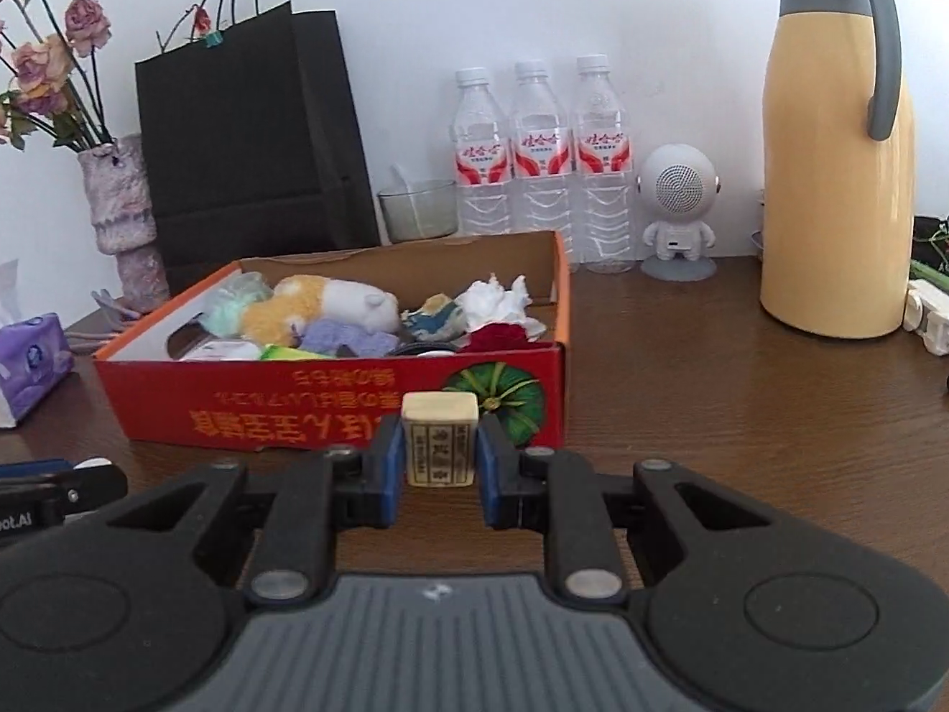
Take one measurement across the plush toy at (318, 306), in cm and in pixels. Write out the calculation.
Real span ≈ 13.2 cm
Endpoints: (240, 317), (394, 297)
Span in the image = √((394 - 240)² + (317 - 297)²) = 155 px
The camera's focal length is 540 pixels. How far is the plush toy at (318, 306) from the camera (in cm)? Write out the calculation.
Distance = focal length × real span / span in the image = 540 × 13.2 / 155 = 46.0 cm
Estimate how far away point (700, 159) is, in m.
0.464
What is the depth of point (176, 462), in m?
0.324
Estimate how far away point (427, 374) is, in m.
0.271
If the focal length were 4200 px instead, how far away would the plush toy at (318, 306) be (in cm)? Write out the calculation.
Distance = focal length × real span / span in the image = 4200 × 13.2 / 155 = 357.7 cm
